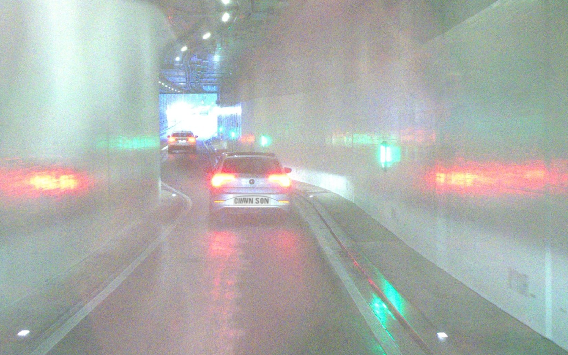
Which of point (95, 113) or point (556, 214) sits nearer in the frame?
point (556, 214)

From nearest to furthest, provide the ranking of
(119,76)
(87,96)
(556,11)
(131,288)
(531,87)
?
(556,11), (531,87), (131,288), (87,96), (119,76)

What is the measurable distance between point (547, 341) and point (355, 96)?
2160 cm

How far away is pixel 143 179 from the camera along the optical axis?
23.0 m

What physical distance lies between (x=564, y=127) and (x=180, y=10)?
76.7ft

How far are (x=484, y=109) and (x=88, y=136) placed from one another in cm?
605

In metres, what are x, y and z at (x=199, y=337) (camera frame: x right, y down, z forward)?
(-0.74, 1.41, 10.36)

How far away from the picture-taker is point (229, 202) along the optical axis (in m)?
23.1

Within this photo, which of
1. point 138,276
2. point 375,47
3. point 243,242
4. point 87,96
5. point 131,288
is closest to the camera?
point 131,288

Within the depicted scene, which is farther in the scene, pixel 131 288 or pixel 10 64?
pixel 131 288

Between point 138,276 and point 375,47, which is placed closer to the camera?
point 138,276

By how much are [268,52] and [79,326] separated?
37982 millimetres

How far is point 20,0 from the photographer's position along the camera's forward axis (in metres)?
12.0

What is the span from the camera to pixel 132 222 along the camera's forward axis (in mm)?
21239

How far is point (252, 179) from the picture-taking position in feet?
75.9

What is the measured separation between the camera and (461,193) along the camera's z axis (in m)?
14.3

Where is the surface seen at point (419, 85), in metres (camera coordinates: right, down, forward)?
(2.11, -1.43, 18.26)

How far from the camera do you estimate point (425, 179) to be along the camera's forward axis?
702 inches

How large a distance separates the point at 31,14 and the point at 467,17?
5010mm

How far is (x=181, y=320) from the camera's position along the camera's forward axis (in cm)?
1134

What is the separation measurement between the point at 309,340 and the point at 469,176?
14.6 ft

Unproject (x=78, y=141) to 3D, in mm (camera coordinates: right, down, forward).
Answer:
(-2701, -473, 15372)

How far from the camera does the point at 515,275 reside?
11.2 metres
